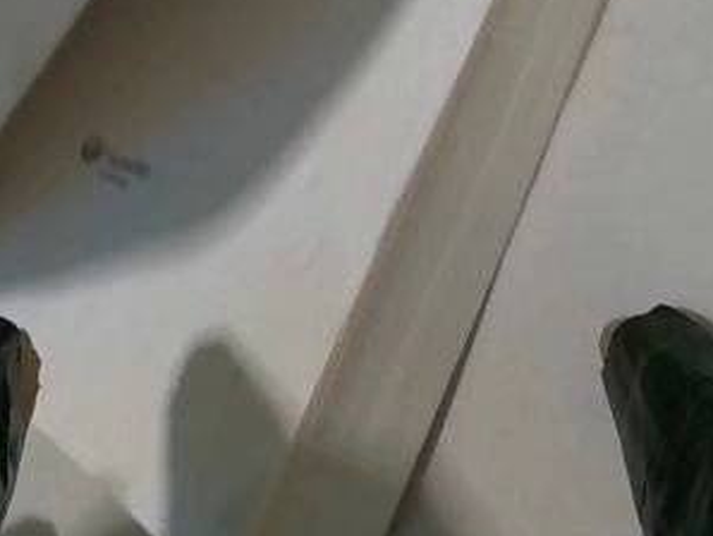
Check whether the distance from the camera to pixel (697, 388) exceeds 8 inches.
[a] No [b] Yes
Answer: [a]
Depth reading at pixel (503, 269)?
[a] 4.9 inches [b] 19.1 inches [c] 9.7 inches [d] 37.6 inches
Answer: [a]
Tell me the distance from the viewpoint to pixel (568, 360).
[a] 4.6 inches [b] 3.3 inches
Answer: [a]
